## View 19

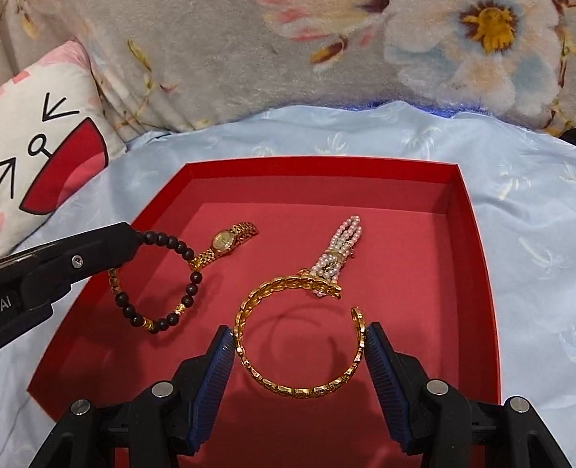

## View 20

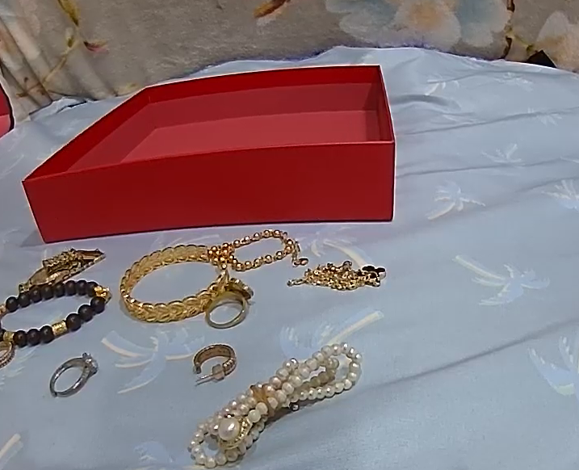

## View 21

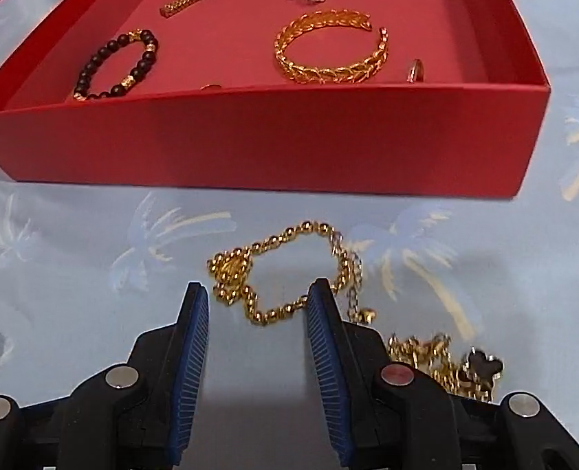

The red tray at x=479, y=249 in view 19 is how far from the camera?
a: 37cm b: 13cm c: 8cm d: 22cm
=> b
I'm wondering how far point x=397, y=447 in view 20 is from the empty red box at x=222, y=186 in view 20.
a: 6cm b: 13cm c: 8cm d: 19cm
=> d
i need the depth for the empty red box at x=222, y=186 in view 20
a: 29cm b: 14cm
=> a
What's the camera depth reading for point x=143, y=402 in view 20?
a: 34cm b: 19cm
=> b
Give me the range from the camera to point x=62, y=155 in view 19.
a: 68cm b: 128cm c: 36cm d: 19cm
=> c
